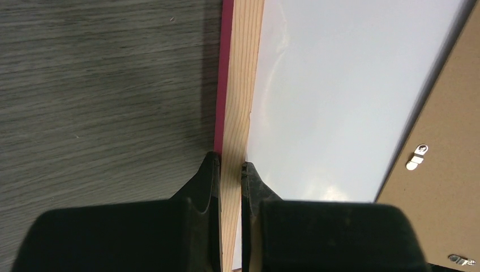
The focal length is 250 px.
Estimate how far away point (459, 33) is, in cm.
16.0
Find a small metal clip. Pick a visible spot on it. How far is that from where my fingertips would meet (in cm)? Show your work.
Where the fingertips would meet: pixel (234, 166), depth ~ 14.9 cm
Small metal clip: pixel (415, 161), depth ~ 20.0 cm
Ahead = object depth - fingertip depth = 20.0 - 14.9 = 5.1 cm
Right of the fingertips ~ 14.8 cm
Down from the fingertips ~ 0.2 cm
Straight-line distance = sqrt(ahead**2 + right**2 + down**2) = sqrt(5.1**2 + 14.8**2 + 0.2**2) = 15.7 cm
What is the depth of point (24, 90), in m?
0.111
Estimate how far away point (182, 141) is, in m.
0.147
